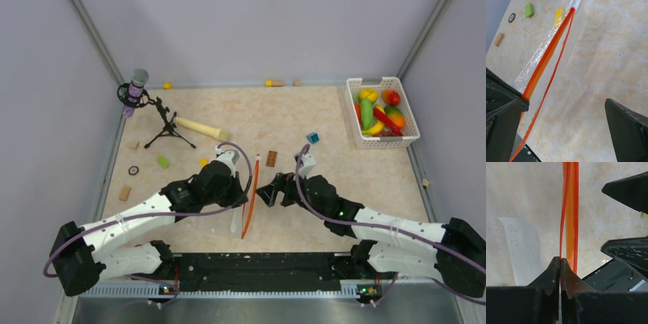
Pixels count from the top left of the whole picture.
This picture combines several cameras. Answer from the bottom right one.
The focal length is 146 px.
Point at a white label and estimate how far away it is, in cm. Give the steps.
Position in the image: (522, 249)
Edge pixels: (509, 252), (539, 242)
Apparent span = sqrt((539 - 509)**2 + (252 - 242)**2) = 32 px
True span ~ 5.5 cm
Distance from the camera = focal length * true span / apparent span = 146 * 5.5 / 32 = 25.1 cm
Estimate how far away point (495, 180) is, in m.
0.216
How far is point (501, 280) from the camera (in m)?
0.246
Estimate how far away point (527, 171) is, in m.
0.235
